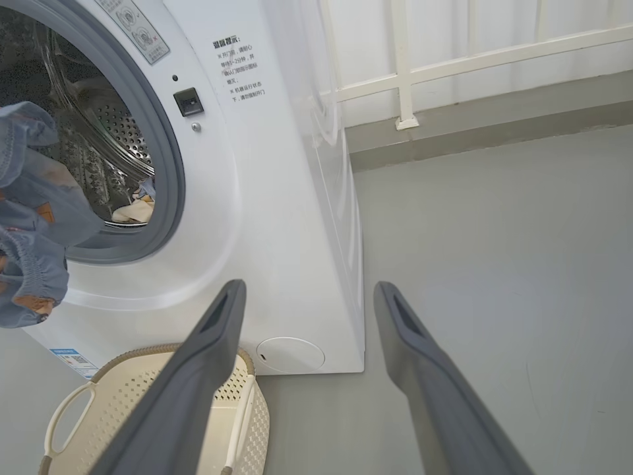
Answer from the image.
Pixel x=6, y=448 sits 57 cm from the camera.
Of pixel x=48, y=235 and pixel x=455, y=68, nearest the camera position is pixel x=48, y=235.
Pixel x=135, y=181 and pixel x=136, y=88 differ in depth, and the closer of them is pixel x=136, y=88.
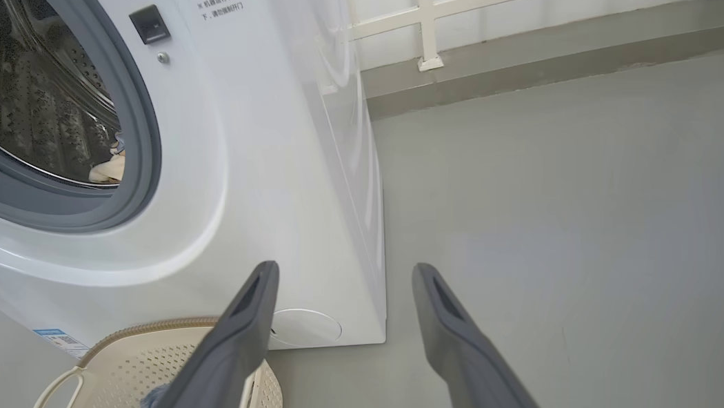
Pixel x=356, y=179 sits 39 cm from the camera.
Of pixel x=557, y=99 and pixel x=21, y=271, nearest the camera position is pixel x=21, y=271.
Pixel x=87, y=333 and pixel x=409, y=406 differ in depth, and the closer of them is pixel x=409, y=406.
